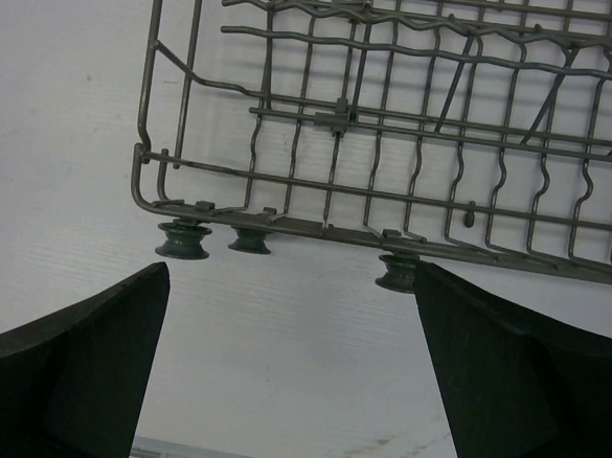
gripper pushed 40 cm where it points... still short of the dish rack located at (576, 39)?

Nope.

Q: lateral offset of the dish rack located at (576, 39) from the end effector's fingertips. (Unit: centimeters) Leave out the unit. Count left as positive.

-19.7

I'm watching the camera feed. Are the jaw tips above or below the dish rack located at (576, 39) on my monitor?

Below.

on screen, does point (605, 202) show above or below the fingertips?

Above.

